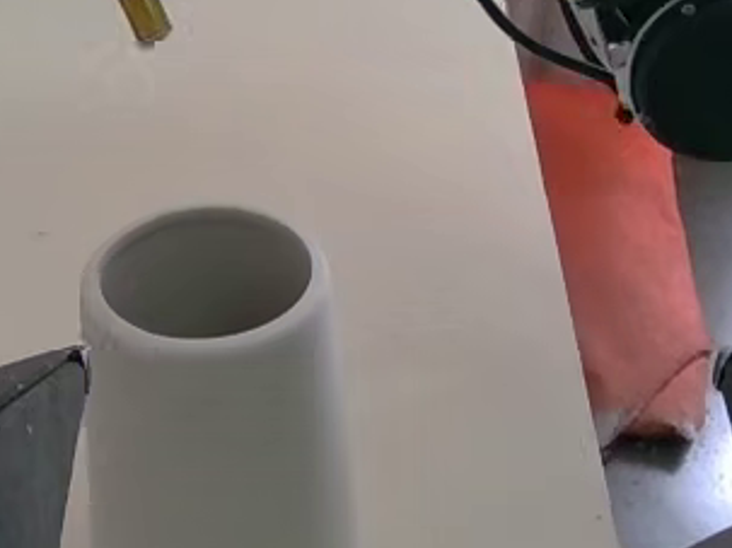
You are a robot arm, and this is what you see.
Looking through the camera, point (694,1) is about 13 inches away.
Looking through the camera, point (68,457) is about 4 inches away.
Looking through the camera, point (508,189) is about 19 inches away.
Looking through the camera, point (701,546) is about 20 inches away.
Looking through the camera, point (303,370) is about 8 inches away.
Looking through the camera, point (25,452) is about 3 inches away.
